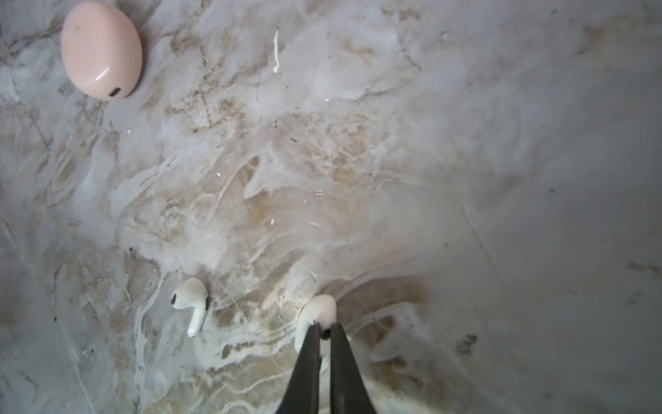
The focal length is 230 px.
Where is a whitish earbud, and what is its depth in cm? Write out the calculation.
Location: (189, 295)
Endpoints: (181, 283), (202, 322)
Span in the image = sqrt((202 - 181)**2 + (322 - 283)**2) = 44 px
Actual span ~ 2.5 cm
Depth = focal length * actual span / span in the image = 230 * 2.5 / 44 = 13.1 cm
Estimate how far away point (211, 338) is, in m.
0.132
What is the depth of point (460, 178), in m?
0.089
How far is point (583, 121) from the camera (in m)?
0.077
